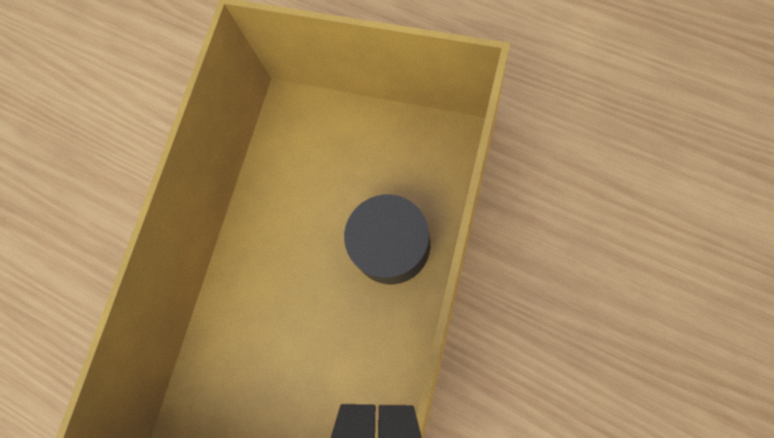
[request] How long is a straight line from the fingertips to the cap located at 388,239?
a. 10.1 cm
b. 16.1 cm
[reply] a. 10.1 cm
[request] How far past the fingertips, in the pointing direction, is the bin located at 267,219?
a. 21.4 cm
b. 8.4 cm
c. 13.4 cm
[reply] c. 13.4 cm
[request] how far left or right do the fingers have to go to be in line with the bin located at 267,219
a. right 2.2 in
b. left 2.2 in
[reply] b. left 2.2 in
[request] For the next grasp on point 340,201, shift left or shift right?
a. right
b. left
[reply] b. left
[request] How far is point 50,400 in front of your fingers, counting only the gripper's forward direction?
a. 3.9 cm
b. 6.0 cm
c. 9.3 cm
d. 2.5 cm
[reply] c. 9.3 cm
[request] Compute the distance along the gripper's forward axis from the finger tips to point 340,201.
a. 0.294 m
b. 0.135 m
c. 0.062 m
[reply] b. 0.135 m
